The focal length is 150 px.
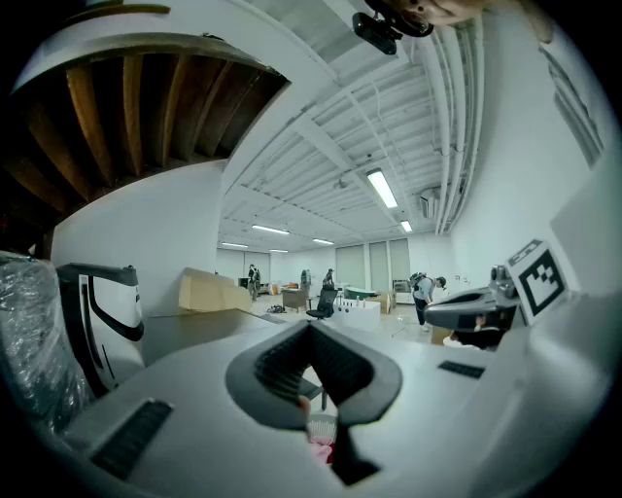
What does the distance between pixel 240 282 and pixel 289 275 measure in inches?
69.74

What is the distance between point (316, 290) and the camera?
499.9 cm

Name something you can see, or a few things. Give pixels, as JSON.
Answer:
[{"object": "basket", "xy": [320, 428]}]

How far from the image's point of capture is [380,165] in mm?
1848

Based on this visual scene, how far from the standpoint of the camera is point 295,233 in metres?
4.76

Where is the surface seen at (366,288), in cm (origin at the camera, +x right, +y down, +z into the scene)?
(202.4, 139.4, 483.5)

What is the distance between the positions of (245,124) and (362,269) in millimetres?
5034

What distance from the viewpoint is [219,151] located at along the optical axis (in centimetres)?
140.8

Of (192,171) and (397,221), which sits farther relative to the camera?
(397,221)

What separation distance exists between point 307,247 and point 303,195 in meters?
2.78

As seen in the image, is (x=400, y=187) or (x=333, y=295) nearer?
(x=400, y=187)

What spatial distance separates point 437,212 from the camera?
2750mm

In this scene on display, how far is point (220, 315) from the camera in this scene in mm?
761

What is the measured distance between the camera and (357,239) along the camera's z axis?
5.16 meters

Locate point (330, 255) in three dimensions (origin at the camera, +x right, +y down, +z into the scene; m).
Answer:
(0.787, 0.241, 5.215)

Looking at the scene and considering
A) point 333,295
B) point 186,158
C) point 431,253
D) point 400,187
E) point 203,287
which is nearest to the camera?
point 203,287

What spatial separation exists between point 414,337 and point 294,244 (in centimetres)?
437.0

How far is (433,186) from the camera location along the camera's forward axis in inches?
83.94
